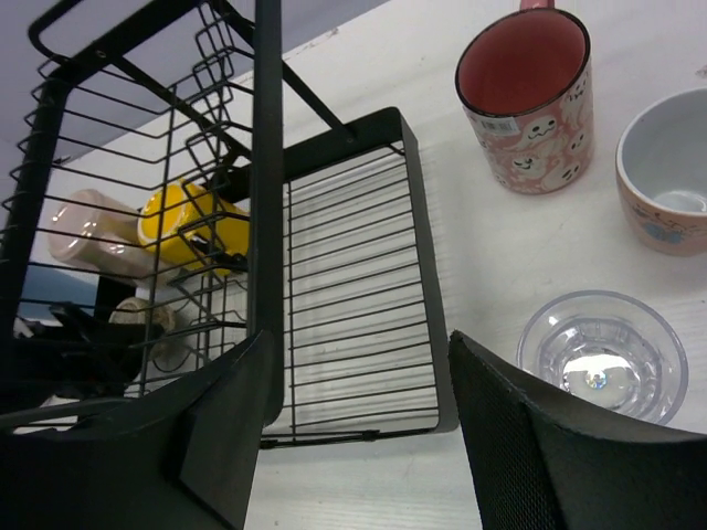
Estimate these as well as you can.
Q1. If you rotated this photo by 180 degrees, would the yellow mug at (180,212) be the lower of the two, compared with the reddish mug at (524,72)?
(1) yes (2) no
A1. 2

Q2. Stitching this image onto the right end of a panorama, would the yellow mug at (180,212) sit nearer the stitch line than the far edge?
(1) yes (2) no
A2. 1

Q3. If someone blew on the reddish mug at (524,72) from the side facing away from the middle of the photo, which way would it drift in the image, right or left?
(1) right (2) left
A3. 2

Q4. Looking from the bottom of the picture upward, is the reddish mug at (524,72) seen later than the yellow mug at (180,212)?
(1) no (2) yes
A4. 2

Q5. If you nudge a selection box from the reddish mug at (524,72) to the yellow mug at (180,212) on this image using arrow keys, do you press right or left?
(1) left (2) right
A5. 1

